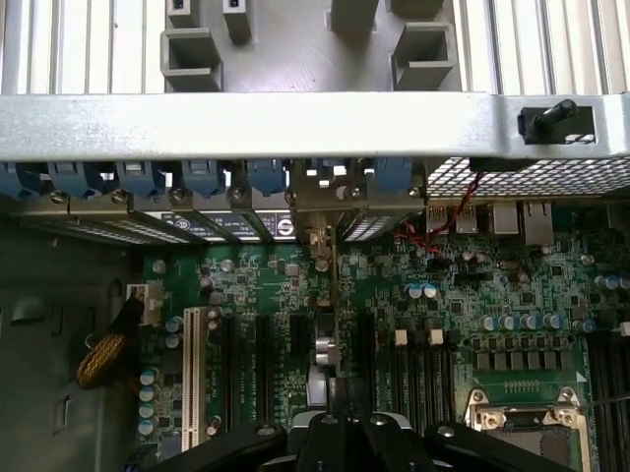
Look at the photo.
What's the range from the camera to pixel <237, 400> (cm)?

roughly 22.9cm

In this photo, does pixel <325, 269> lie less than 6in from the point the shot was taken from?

no

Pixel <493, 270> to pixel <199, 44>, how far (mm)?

roughly 233mm

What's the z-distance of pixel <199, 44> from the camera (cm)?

roughly 24.0cm

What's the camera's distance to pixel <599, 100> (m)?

roughly 0.098m

